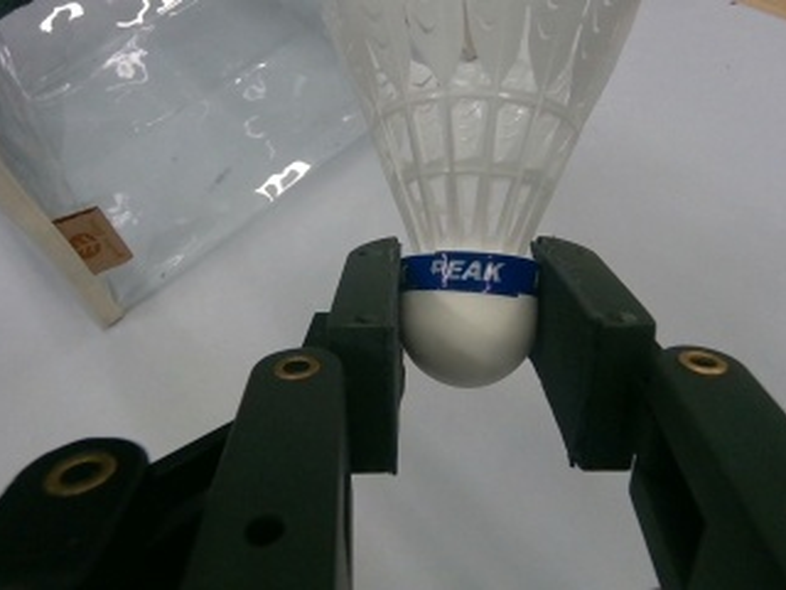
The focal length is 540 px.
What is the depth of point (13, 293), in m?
0.267
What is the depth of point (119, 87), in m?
0.339
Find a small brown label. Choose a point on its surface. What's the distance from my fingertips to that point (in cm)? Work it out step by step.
Where the fingertips would meet: pixel (471, 325), depth ≈ 11.2 cm
Small brown label: pixel (87, 229), depth ≈ 21.6 cm
Forward = object depth − fingertip depth = 21.6 − 11.2 = 10.4 cm
Right of the fingertips ≈ -14.8 cm
Down from the fingertips ≈ -3.3 cm
Distance = √(forward² + right² + down²) = √(10.4² + (-14.8)² + (-3.3)²) = 18.4 cm
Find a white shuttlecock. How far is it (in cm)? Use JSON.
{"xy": [482, 72], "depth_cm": 9.2}
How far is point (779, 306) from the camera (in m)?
0.218
